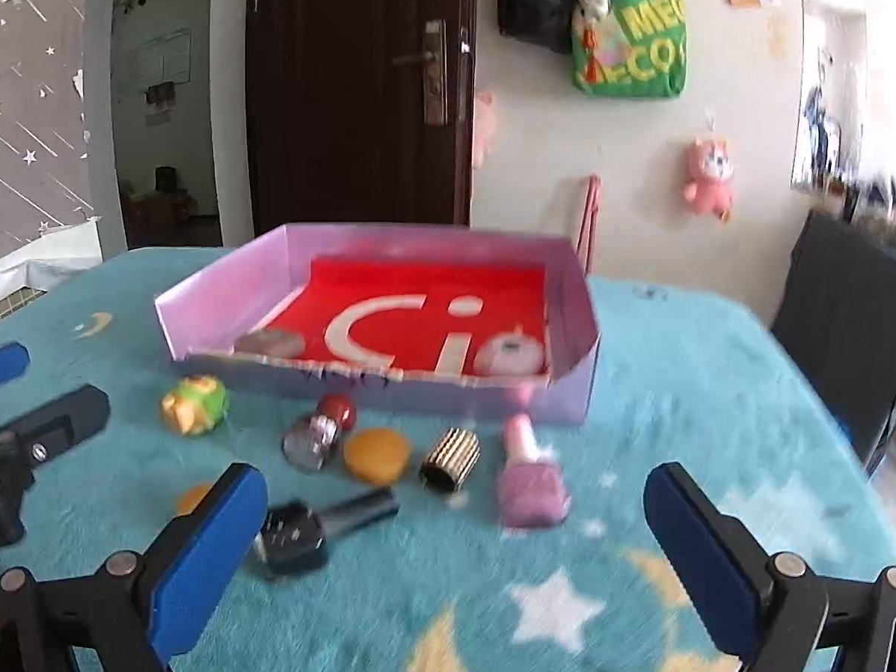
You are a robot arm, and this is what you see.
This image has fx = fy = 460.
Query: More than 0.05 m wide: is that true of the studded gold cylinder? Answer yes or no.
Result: No.
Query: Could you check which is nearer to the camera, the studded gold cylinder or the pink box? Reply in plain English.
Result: The studded gold cylinder is in front.
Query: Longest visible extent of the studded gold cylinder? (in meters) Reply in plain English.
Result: Maybe 0.037 m.
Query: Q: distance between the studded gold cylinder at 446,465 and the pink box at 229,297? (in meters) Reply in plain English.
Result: It's about 0.275 m.
